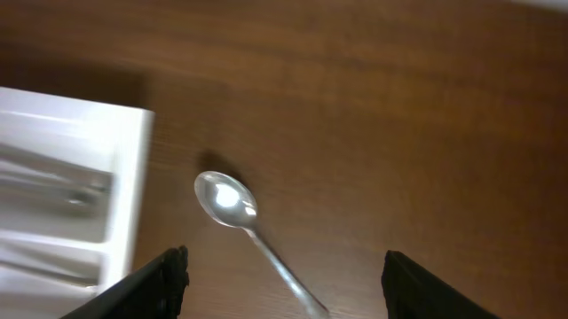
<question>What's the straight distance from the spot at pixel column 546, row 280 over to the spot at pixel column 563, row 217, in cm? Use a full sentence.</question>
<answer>The spot at pixel column 563, row 217 lies at a distance from the spot at pixel column 546, row 280 of about 6.7cm.</answer>
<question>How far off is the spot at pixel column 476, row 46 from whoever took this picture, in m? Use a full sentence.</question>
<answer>In camera coordinates, the spot at pixel column 476, row 46 has a depth of 0.298m.</answer>
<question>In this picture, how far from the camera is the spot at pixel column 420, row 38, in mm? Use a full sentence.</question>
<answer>The distance from the camera to the spot at pixel column 420, row 38 is 296mm.</answer>
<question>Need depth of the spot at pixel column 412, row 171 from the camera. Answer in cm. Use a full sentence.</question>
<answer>The depth of the spot at pixel column 412, row 171 is 29.3cm.</answer>
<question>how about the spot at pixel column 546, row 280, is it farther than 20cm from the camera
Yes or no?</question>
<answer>Yes.</answer>
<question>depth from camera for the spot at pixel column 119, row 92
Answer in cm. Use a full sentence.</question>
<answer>The spot at pixel column 119, row 92 lies at roughly 28.4cm from the camera.</answer>
